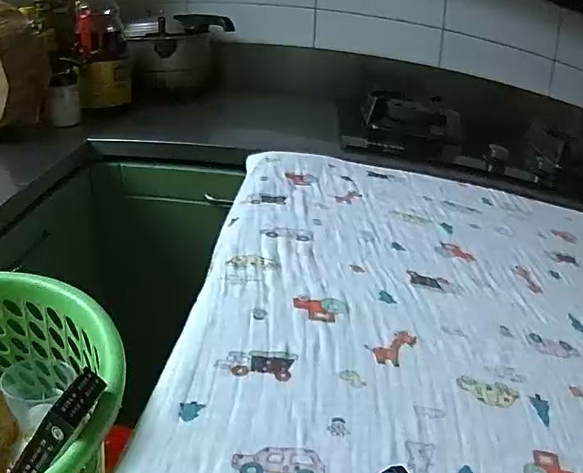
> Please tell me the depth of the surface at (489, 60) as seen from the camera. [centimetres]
The camera is 121.6cm from the surface at (489, 60).
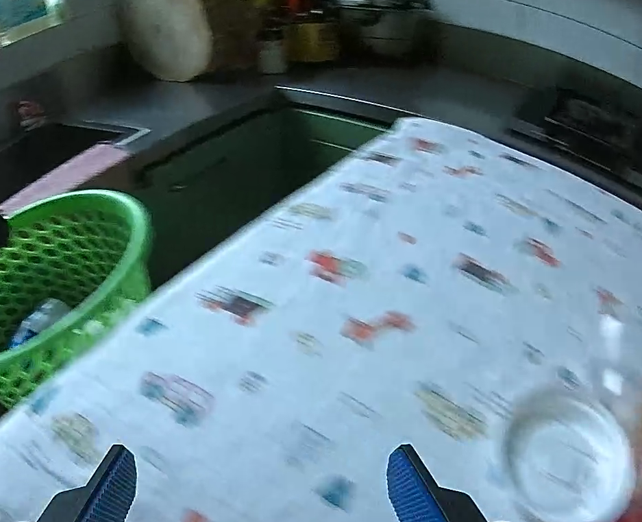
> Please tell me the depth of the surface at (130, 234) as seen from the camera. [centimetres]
The camera is 43.0cm from the surface at (130, 234).
